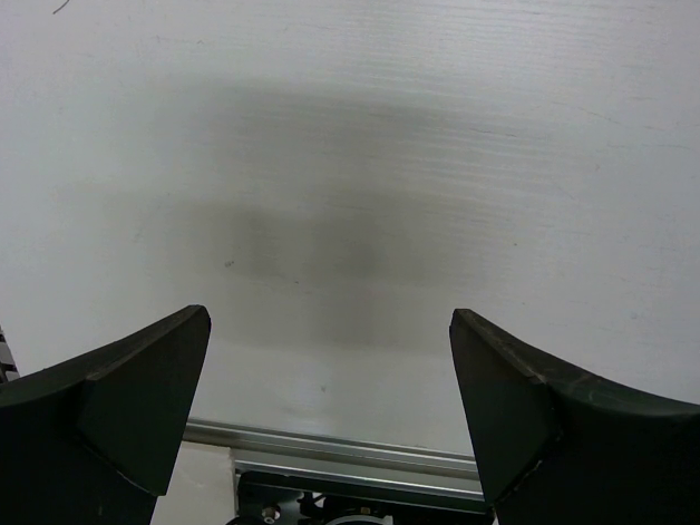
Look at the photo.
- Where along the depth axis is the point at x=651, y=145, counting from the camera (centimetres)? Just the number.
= 19.5
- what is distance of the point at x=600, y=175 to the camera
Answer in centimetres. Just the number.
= 20.3
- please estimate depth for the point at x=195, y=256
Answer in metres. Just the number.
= 0.242
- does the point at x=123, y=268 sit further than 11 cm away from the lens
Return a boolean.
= true
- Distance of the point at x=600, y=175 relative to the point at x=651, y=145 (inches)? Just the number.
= 0.9
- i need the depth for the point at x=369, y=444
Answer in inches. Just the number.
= 12.3
